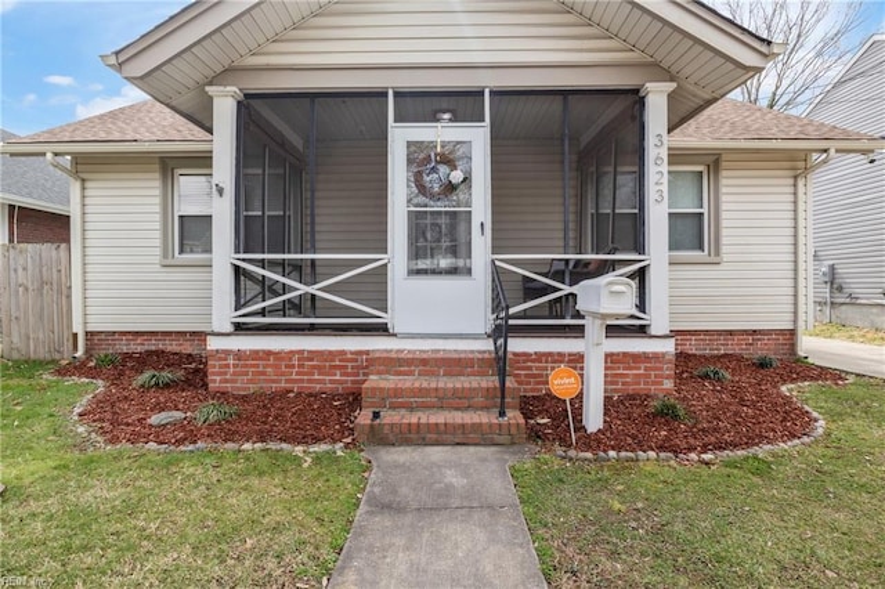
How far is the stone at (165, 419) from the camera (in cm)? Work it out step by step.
Opposite edges: (148, 422), (187, 414)
Physical size ≈ 35.0 cm
Apparent size = √((187 − 148)² + (422 − 414)²) = 40 px
Focal length ≈ 470 px
Distance = focal length × physical size / apparent size = 470 × 35.0 / 40 = 411.2 cm
